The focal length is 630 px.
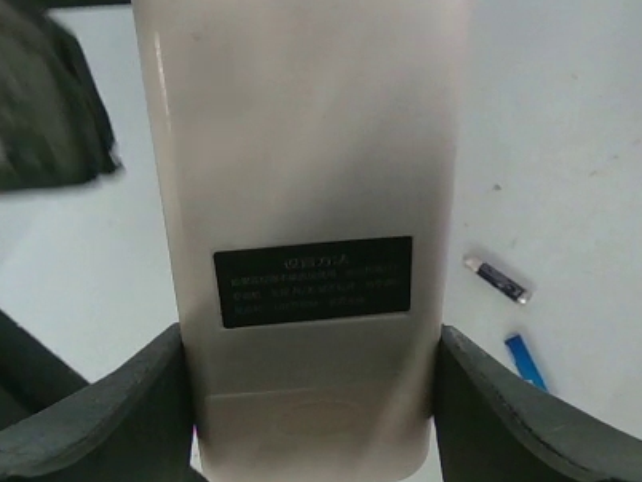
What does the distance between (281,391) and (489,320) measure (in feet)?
0.865

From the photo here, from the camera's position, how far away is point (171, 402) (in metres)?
0.115

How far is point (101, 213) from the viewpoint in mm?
449

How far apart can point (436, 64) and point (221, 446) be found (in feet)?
0.283

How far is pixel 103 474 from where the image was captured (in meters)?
0.080

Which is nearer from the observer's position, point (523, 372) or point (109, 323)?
point (523, 372)

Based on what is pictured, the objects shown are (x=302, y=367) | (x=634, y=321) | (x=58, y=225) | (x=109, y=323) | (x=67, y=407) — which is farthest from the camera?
(x=58, y=225)

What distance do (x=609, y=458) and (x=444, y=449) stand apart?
6.0cm

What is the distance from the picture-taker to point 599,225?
0.364 metres

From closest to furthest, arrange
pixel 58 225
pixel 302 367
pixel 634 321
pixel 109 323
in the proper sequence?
pixel 302 367 → pixel 634 321 → pixel 109 323 → pixel 58 225

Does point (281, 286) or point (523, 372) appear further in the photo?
point (523, 372)

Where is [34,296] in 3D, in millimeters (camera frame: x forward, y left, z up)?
(444, 206, -40)

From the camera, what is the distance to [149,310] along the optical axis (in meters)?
0.419

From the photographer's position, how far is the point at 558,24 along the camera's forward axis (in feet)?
1.330

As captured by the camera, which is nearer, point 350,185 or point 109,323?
point 350,185

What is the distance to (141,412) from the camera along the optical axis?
97 millimetres

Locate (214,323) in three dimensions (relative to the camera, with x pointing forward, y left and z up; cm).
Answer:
(11.6, 2.0, -1.5)

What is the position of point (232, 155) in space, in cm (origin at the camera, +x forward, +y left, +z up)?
(10.3, 1.4, 1.4)

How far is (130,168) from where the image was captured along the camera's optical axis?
0.453m

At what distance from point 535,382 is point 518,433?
0.923 feet

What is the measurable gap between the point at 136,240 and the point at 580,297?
291mm

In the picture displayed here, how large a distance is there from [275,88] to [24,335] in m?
0.408

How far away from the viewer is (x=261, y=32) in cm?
9.5
